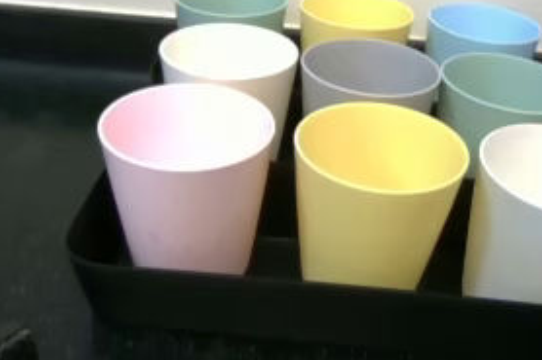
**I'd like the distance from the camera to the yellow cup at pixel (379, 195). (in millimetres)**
252

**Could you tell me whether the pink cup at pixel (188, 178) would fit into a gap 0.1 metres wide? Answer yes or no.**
yes

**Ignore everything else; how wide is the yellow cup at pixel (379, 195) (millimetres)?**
68

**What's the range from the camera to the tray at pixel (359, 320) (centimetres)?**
27.9

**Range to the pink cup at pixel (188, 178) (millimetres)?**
254

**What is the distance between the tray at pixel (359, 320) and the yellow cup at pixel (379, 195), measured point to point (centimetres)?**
6.2

